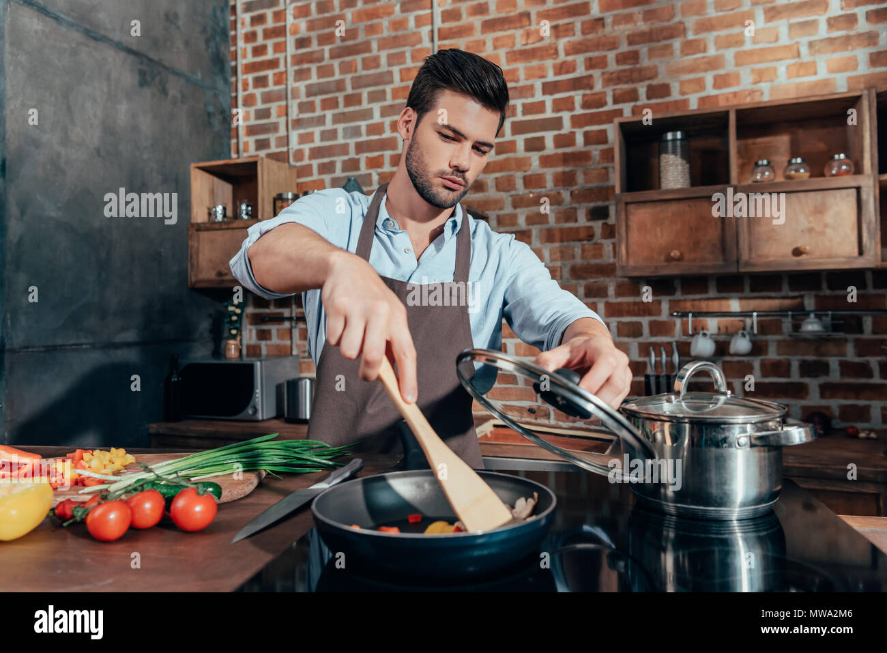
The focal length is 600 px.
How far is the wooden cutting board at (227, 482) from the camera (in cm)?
100.4
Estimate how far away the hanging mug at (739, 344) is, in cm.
251.0
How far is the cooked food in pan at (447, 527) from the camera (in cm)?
81.5
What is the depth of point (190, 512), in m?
0.826
